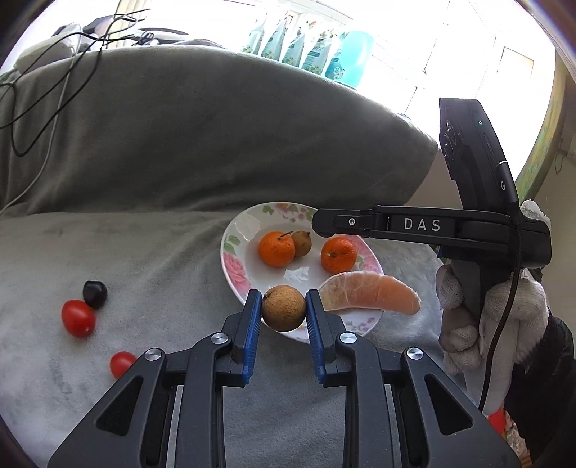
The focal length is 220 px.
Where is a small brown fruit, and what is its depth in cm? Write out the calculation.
Pixel: (283, 302)
Endpoints: (283, 285), (283, 331)
Size in the image = 331 - 285 = 46 px
Real size ≈ 2.5 cm
Distance = focal length × real size / size in the image = 220 × 2.5 / 46 = 12.0 cm
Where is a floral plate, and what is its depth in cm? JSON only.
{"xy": [247, 272], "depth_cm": 20.0}
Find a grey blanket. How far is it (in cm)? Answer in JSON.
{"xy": [172, 140], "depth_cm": 21.4}
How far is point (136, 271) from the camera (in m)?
0.174
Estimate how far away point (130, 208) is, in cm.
24.1
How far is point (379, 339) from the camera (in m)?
0.203
